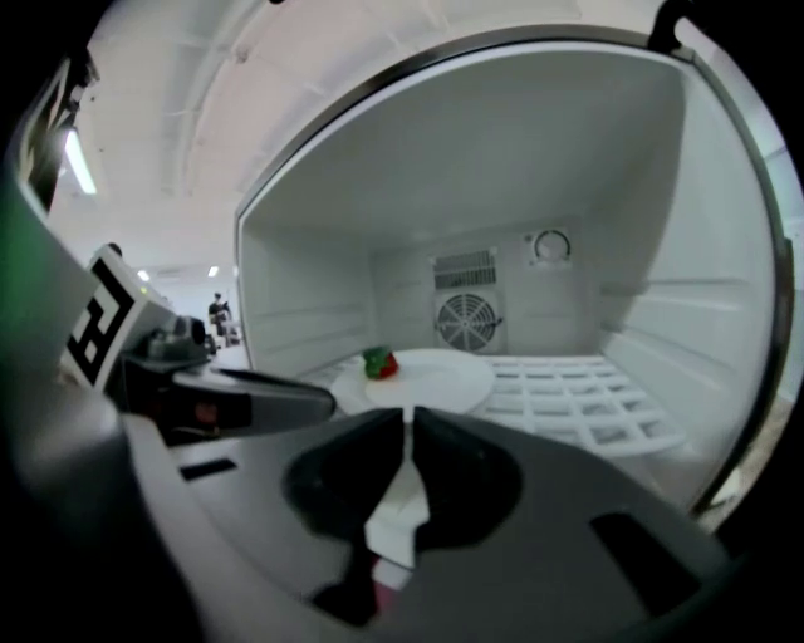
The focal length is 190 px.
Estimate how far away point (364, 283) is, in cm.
32.7
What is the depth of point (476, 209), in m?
0.184
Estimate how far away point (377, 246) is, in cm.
30.1
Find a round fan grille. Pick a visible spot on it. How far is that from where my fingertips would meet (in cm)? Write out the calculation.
Where the fingertips would meet: pixel (393, 407), depth ~ 10.7 cm
Round fan grille: pixel (467, 318), depth ~ 25.3 cm
Forward = object depth - fingertip depth = 25.3 - 10.7 = 14.6 cm
Right of the fingertips ~ 9.3 cm
Down from the fingertips ~ -5.3 cm
Distance = sqrt(forward**2 + right**2 + down**2) = sqrt(14.6**2 + 9.3**2 + (-5.3)**2) = 18.1 cm
